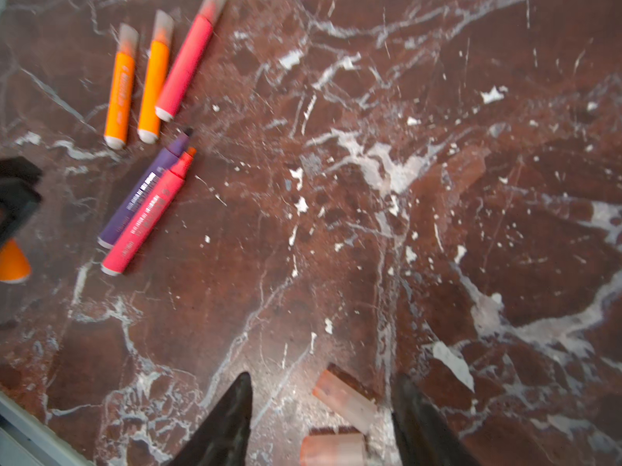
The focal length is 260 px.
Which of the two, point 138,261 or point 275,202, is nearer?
point 275,202

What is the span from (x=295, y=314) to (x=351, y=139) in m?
0.12

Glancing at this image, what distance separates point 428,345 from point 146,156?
0.28 metres

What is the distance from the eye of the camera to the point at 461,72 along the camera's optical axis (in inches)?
6.95

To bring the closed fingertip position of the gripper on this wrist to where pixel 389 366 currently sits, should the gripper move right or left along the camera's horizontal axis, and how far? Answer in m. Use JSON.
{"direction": "right", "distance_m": 0.045}

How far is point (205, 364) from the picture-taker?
0.635ft

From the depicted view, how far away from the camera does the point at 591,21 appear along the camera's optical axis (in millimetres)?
157

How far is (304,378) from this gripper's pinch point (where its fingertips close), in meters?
0.08

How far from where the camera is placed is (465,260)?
0.15 metres

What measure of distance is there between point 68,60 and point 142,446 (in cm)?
42.0

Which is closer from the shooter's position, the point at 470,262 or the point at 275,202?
the point at 470,262

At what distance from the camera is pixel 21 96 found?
0.36m

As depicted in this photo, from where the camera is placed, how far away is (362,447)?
0.14 metres

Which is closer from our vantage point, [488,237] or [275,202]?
[488,237]

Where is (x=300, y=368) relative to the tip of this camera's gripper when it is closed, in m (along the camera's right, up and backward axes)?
(-0.009, -0.031, -0.077)

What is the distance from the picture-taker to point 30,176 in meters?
0.15

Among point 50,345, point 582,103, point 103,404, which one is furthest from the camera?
point 50,345

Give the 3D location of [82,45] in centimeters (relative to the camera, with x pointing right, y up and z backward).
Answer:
(-28.4, 21.9, -33.8)

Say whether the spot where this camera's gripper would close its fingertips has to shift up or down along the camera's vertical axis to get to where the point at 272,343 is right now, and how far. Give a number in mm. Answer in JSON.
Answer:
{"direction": "down", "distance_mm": 20}

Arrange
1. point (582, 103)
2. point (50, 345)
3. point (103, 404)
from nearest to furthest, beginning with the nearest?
1. point (582, 103)
2. point (103, 404)
3. point (50, 345)

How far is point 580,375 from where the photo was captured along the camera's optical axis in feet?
0.41

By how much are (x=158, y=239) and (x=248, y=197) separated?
0.09 metres

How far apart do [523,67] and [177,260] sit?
0.28 m

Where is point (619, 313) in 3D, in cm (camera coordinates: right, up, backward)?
(15.5, -3.8, -12.6)

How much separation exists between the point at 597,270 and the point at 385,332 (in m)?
0.12

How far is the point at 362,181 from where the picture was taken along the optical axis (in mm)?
183

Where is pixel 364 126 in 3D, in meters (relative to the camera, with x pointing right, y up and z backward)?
(0.039, 0.073, -0.191)
